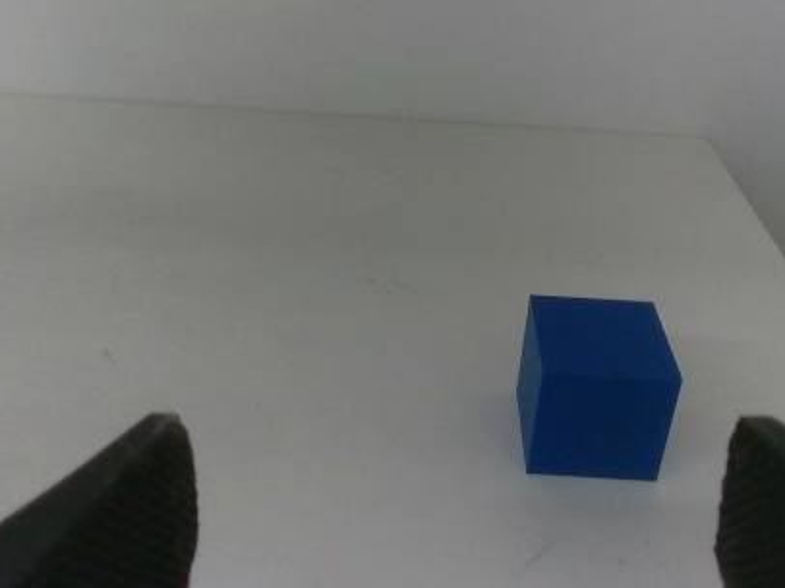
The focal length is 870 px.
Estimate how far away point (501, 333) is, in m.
0.425
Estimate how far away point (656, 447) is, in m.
0.332
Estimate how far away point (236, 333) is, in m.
0.409
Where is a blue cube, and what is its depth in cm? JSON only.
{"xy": [592, 383], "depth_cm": 31.6}
